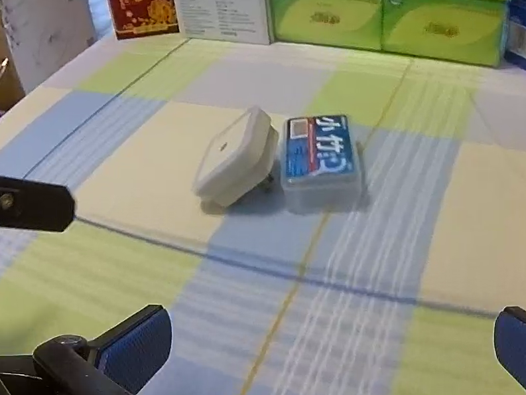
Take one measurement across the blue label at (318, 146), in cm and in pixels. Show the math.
Real span ≈ 4.8 cm
Opposite edges: (286, 148), (351, 144)
Apparent span = √((351 - 286)² + (148 - 144)²) = 65 px
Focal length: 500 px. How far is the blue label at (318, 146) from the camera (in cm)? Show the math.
Distance = focal length · real span / apparent span = 500 · 4.8 / 65 = 36.9 cm
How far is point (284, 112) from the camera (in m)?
0.46
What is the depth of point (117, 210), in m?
0.36
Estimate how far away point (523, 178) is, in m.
0.37
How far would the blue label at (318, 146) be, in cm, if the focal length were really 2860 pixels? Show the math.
Distance = focal length · real span / apparent span = 2860 · 4.8 / 65 = 211.2 cm
